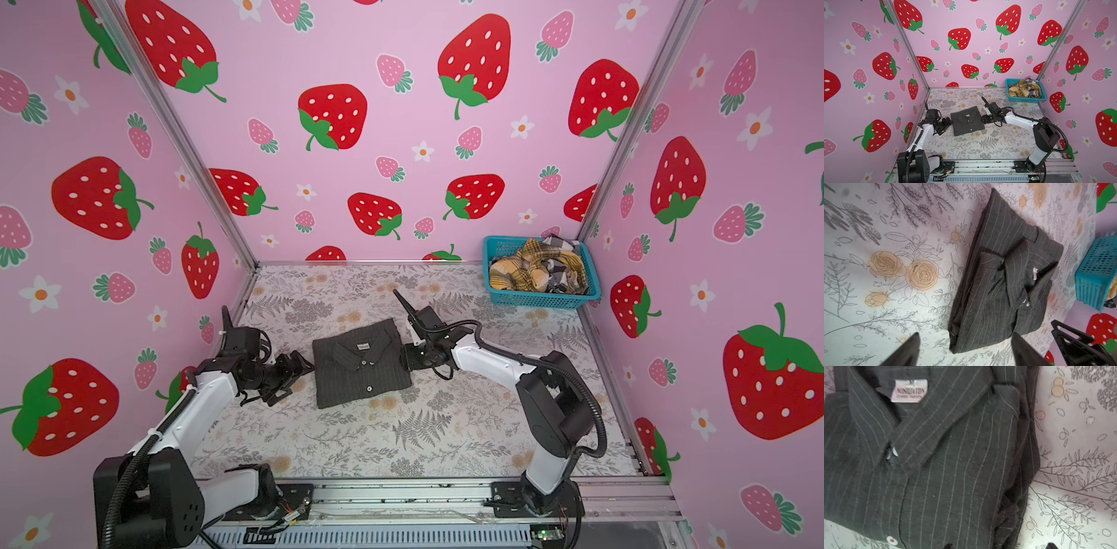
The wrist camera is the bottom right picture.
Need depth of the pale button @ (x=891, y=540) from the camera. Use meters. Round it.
Its depth is about 0.18 m.
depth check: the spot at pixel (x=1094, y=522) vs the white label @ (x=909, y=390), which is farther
The farther one is the white label @ (x=909, y=390).
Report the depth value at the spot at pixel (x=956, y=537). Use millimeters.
It's roughly 149 mm from the lens.
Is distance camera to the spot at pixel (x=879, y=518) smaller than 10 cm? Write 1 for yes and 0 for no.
0
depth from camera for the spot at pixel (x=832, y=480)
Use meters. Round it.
The spot at pixel (x=832, y=480) sits about 0.23 m away.
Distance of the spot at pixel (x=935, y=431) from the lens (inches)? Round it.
Roughly 6 in from the viewpoint.
